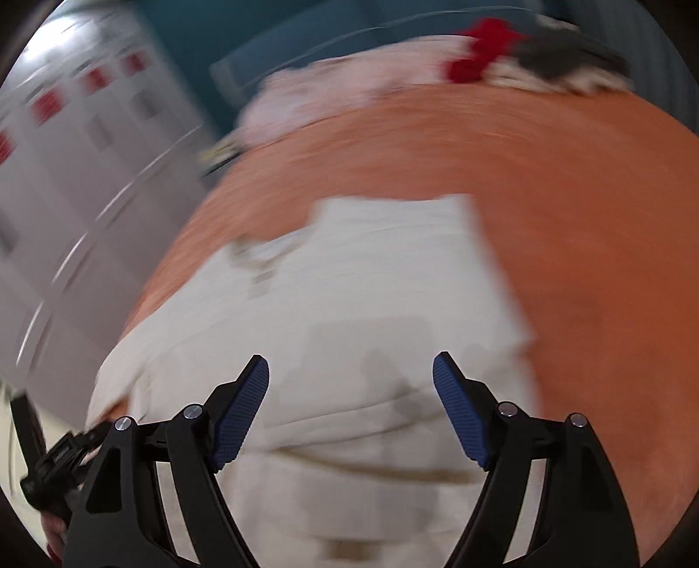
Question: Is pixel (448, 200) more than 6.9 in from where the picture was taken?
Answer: Yes.

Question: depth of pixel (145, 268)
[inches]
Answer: Roughly 44.0 in.

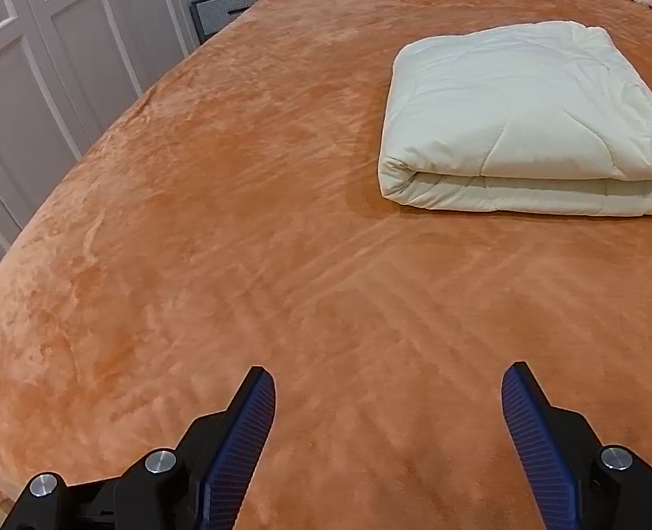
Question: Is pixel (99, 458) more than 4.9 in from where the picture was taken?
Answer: Yes.

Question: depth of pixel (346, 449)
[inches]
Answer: Roughly 9.7 in.

